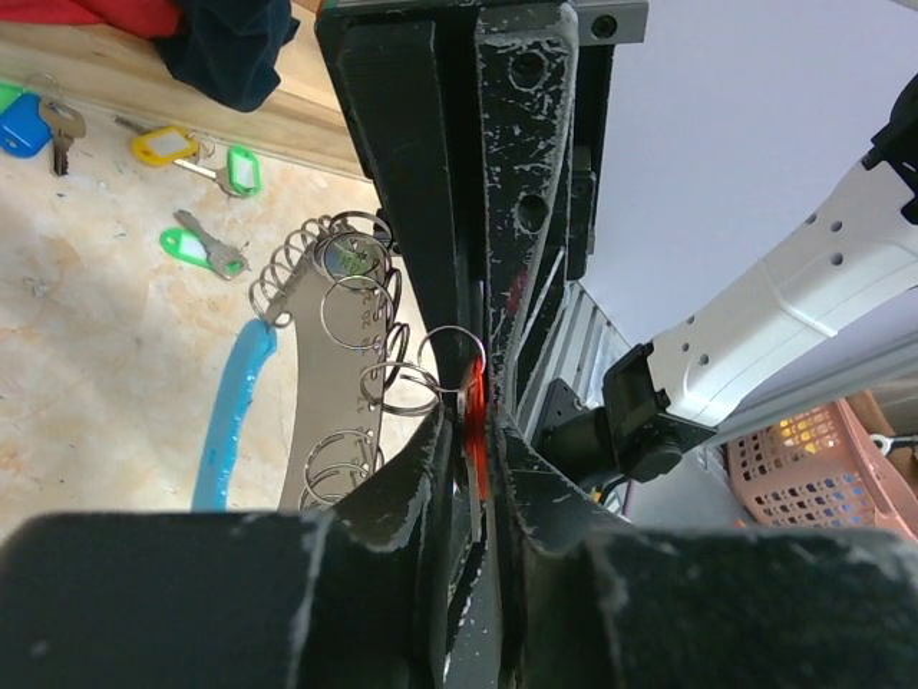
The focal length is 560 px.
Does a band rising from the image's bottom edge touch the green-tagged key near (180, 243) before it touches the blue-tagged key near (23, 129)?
yes
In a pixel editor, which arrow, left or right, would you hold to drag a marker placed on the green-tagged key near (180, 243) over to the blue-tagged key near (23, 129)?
left
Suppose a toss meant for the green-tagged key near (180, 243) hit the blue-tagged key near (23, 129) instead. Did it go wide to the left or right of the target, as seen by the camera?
left
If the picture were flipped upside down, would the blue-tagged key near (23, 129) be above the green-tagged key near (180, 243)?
no
